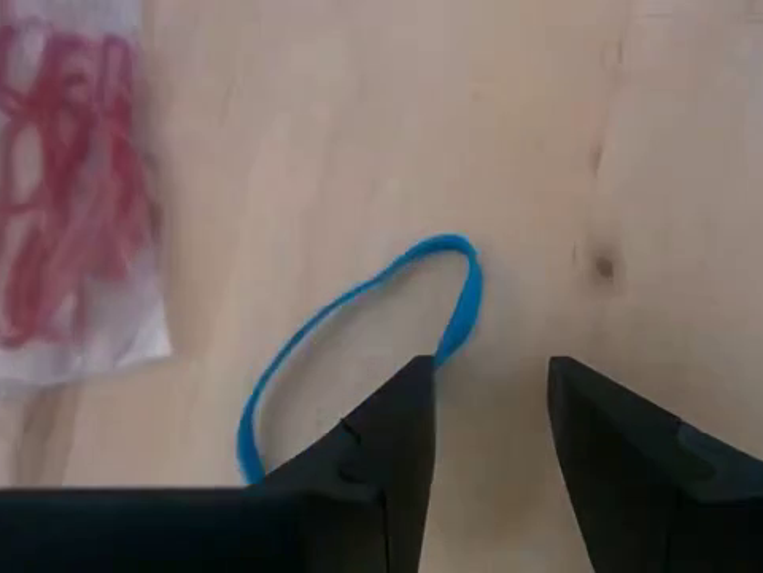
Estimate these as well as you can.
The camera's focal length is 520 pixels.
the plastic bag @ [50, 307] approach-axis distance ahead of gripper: 0.037 meters.
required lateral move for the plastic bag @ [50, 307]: Left.
